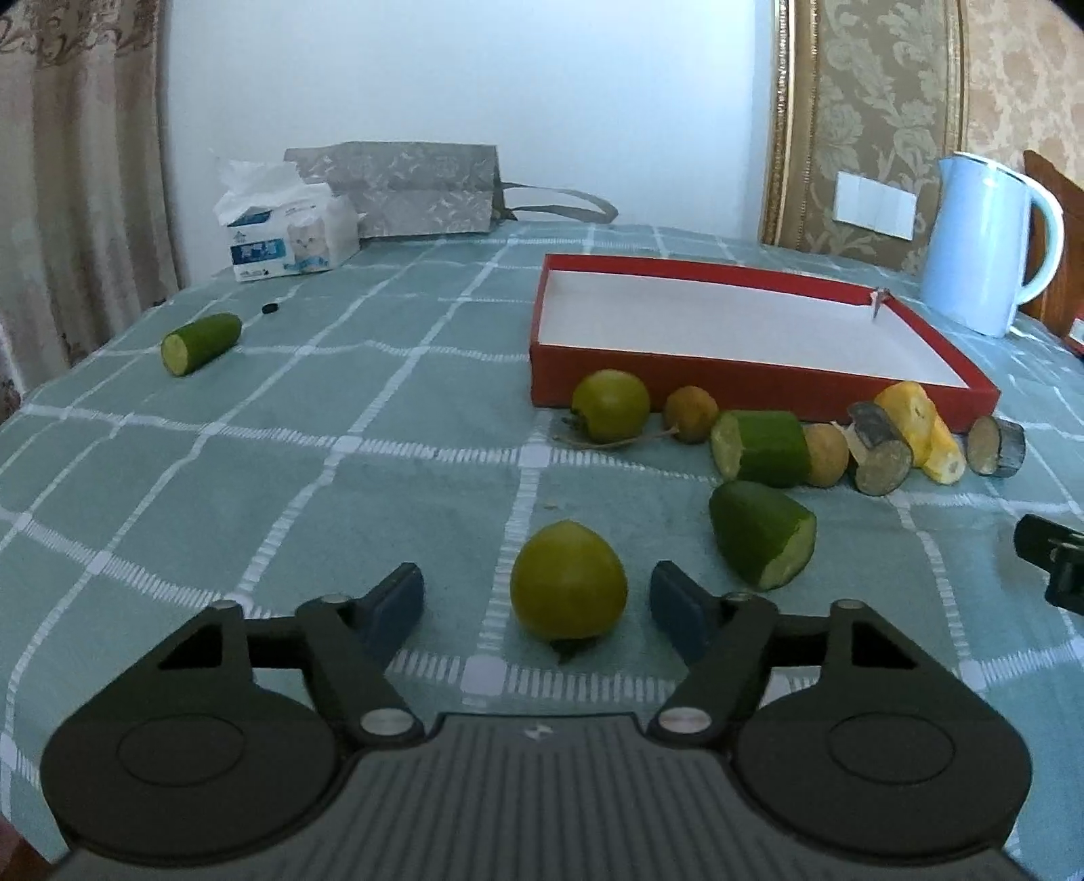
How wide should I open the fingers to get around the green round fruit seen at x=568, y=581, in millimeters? The green round fruit seen at x=568, y=581: about 34 millimeters.
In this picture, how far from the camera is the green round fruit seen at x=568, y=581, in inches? Its depth is about 5.4 inches.
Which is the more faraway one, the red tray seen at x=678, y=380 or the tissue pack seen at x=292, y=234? The tissue pack is the farther one.
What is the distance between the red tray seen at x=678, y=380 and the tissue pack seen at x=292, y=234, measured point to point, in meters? roughly 0.440 meters
